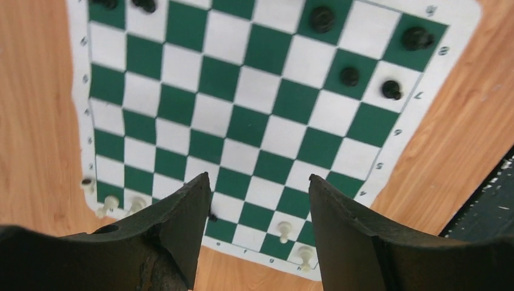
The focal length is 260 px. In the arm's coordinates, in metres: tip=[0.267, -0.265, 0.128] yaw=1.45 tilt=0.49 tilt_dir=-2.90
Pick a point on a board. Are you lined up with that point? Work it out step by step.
Board: at (211, 93)
Where the gripper would land: (282, 117)
Error right in the picture ≈ -0.069 m
Error up in the picture ≈ 0.019 m
Picture right, in the arm's axes = (cos(yaw), sin(yaw)) = (cos(1.45), sin(1.45)) = (0.121, 0.993)
Picture up, in the arm's axes = (-sin(yaw), cos(yaw)) = (-0.993, 0.121)
Move = error right × picture right + error up × picture up = -0.069 × (0.121, 0.993) + 0.019 × (-0.993, 0.121) = (-0.027, -0.066) m
Goal = tip + move = (0.267, -0.265) + (-0.027, -0.066) = (0.240, -0.331) m
Distance to move = √((-0.027)² + (-0.066)²) = 0.071 m
Lined up (within 0.02 m)? 0.071 ≥ 0.02, so no
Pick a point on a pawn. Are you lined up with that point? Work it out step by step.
Pawn: at (284, 225)
Where the gripper would land: (282, 117)
Error right in the picture ≈ 0.010 m
Error up in the picture ≈ -0.132 m
Picture right, in the arm's axes = (cos(yaw), sin(yaw)) = (cos(1.45), sin(1.45)) = (0.121, 0.993)
Picture up, in the arm's axes = (-sin(yaw), cos(yaw)) = (-0.993, 0.121)
Move = error right × picture right + error up × picture up = 0.010 × (0.121, 0.993) + (-0.132) × (-0.993, 0.121) = (0.132, -0.006) m
Goal = tip + move = (0.267, -0.265) + (0.132, -0.006) = (0.399, -0.271) m
Distance to move = √(0.132² + (-0.006)²) = 0.132 m
Lined up (within 0.02 m)? 0.132 ≥ 0.02, so no
